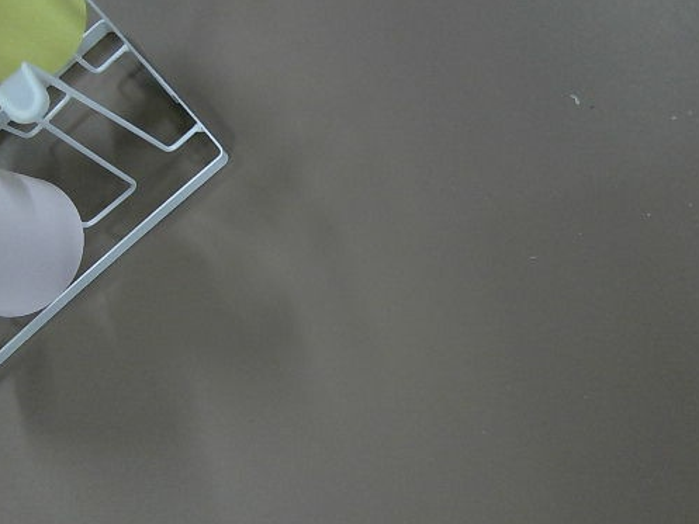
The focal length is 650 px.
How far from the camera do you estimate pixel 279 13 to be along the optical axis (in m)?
0.439

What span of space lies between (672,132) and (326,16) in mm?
233

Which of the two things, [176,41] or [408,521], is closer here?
[408,521]

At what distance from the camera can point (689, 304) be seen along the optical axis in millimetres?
396

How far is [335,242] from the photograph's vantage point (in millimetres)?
414

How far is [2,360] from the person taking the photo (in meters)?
0.412

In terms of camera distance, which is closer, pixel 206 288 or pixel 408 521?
pixel 408 521

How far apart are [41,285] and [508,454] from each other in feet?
0.897

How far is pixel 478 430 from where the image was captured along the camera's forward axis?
1.285 ft

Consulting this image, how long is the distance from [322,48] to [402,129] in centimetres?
7.9

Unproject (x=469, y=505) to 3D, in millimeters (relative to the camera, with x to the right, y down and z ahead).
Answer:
(69, 141, 386)

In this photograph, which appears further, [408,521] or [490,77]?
[490,77]

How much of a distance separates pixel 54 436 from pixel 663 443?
0.366 metres

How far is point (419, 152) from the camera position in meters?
0.419

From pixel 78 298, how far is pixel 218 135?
0.460ft

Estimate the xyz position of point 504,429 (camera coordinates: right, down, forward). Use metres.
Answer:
(0.091, 0.098, 0.391)

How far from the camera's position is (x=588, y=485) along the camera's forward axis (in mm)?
384

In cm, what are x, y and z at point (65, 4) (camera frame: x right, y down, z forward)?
(-15.1, -13.7, 34.0)

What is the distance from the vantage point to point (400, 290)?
40.7 cm

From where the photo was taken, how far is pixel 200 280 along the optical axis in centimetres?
41.5

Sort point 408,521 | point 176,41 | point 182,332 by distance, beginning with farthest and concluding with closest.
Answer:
point 176,41 → point 182,332 → point 408,521

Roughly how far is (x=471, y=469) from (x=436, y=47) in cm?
26.7

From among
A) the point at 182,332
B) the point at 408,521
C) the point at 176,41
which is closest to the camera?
the point at 408,521
